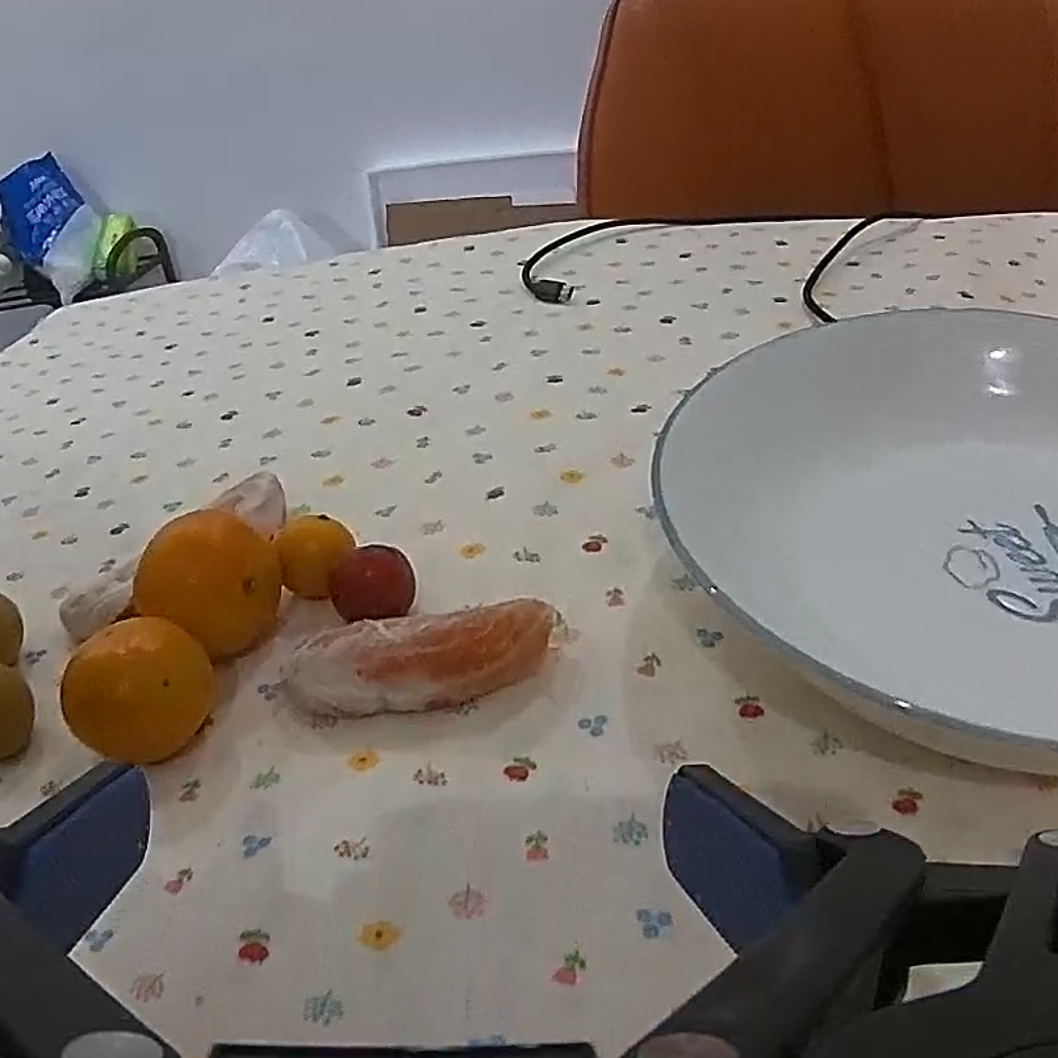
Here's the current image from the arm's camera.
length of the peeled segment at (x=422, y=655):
2.8 in
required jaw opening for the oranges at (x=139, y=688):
1.5 in
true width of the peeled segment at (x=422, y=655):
1.0 in
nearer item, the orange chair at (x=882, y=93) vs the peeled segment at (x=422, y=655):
the peeled segment
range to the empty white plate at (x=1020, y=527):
9.7 in
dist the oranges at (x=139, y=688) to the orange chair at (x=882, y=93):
25.9 in
